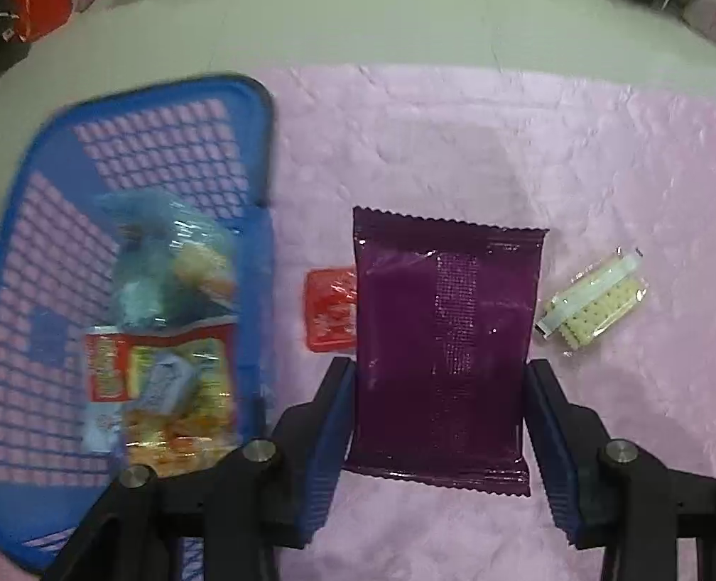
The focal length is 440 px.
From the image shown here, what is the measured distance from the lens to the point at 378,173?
1.083ft

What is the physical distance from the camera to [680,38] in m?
1.056

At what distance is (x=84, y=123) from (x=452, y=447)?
26.1cm

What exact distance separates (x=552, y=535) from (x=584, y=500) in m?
0.218

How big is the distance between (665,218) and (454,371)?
32.1 cm

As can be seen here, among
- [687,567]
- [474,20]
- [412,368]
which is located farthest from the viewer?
[474,20]

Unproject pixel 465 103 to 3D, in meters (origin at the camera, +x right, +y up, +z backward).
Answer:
(0.092, 0.167, -0.355)

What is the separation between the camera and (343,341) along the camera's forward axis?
0.282m

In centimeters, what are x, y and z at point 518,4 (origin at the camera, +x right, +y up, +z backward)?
(46.4, 88.9, -106.9)

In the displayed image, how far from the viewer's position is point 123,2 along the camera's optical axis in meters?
1.173

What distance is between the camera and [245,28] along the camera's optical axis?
1.043 meters

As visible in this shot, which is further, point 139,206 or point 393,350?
point 139,206

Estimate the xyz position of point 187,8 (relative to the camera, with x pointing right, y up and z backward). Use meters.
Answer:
(-0.595, 0.874, -1.110)

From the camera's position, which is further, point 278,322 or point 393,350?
point 278,322

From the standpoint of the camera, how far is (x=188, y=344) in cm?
24.4

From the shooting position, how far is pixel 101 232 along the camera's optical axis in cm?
27.1

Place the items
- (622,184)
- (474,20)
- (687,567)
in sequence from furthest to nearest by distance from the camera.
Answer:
1. (474,20)
2. (622,184)
3. (687,567)

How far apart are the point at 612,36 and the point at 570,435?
4.821 feet

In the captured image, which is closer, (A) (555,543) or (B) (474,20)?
(A) (555,543)

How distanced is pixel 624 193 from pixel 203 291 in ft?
1.098

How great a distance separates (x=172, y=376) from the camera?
22.8cm

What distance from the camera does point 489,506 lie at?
23.9 centimetres

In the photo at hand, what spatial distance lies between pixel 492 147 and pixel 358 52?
2.679ft
